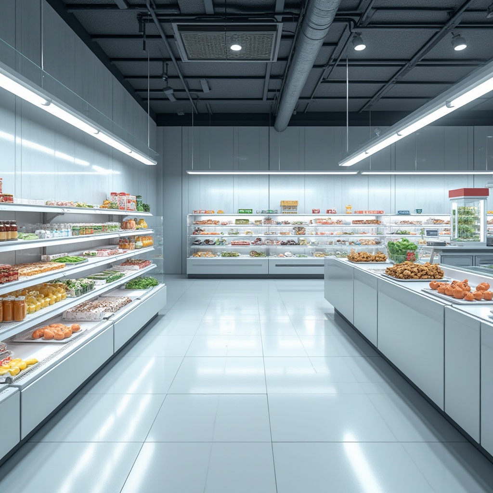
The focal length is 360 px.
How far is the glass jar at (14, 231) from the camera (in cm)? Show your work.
Edge pixels: (13, 220), (14, 239)
Actual span ~ 15.5 cm
Apparent span = sqrt((14 - 13)**2 + (239 - 220)**2) = 19 px
Distance from the camera = focal length * actual span / apparent span = 360 * 15.5 / 19 = 293.7 cm
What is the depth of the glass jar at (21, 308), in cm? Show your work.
Edge pixels: (20, 296), (20, 321)
Actual span ~ 21.1 cm
Apparent span = 321 - 296 = 25 px
Distance from the camera = focal length * actual span / apparent span = 360 * 21.1 / 25 = 303.8 cm
